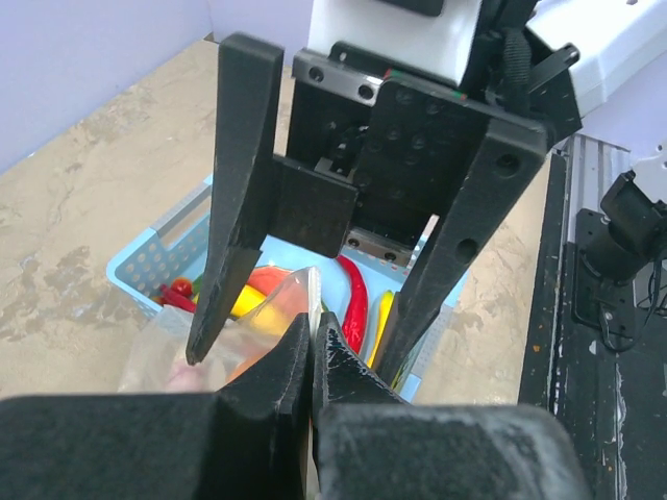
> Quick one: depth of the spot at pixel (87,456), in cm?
3.0
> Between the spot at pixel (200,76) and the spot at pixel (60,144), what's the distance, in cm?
26.3
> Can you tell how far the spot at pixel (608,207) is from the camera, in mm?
462
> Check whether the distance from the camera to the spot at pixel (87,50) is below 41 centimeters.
no
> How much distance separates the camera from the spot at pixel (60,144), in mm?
584
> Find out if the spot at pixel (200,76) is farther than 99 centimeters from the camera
no
